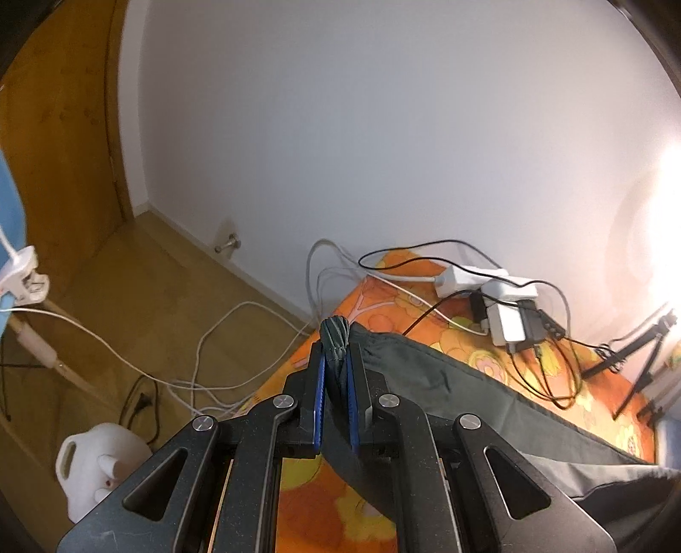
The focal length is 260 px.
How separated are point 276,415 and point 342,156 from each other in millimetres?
432

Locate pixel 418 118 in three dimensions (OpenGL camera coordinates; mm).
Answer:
(124, 237, -310)

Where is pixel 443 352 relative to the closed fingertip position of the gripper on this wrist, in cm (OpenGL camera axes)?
(12.9, -5.0, -14.6)

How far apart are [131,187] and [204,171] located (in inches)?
26.59

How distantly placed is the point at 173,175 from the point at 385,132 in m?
0.83

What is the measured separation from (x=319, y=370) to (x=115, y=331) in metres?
0.82

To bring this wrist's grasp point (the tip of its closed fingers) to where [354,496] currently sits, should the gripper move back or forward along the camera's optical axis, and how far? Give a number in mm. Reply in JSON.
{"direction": "forward", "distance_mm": 26}

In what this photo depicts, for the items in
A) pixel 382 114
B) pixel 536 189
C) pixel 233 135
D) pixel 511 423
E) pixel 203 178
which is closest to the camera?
pixel 511 423

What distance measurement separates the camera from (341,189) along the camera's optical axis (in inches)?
17.82

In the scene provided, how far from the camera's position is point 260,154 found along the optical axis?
514mm

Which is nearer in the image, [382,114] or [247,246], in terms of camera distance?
[382,114]

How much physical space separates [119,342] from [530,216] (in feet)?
3.23

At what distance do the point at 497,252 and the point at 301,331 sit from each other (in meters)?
0.53

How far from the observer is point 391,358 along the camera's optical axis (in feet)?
0.80

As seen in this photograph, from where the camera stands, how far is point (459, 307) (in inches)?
13.02

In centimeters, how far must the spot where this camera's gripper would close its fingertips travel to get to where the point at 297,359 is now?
13.6

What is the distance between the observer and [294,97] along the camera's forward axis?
395 millimetres

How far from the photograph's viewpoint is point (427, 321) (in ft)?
1.02

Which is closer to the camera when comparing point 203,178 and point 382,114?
point 382,114

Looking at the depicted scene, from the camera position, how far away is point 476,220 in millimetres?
343

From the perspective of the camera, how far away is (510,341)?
0.26 m

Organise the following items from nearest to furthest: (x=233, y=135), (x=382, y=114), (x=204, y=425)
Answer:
(x=204, y=425) → (x=382, y=114) → (x=233, y=135)

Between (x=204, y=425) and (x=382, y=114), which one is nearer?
(x=204, y=425)

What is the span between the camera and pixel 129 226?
959 millimetres

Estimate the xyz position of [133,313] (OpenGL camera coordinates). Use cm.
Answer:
(-62.8, -10.3, -64.0)

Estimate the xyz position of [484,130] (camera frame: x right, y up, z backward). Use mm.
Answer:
(206, 205, -266)

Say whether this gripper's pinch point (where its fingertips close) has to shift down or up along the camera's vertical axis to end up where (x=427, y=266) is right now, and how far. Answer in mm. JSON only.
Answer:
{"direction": "up", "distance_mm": 58}
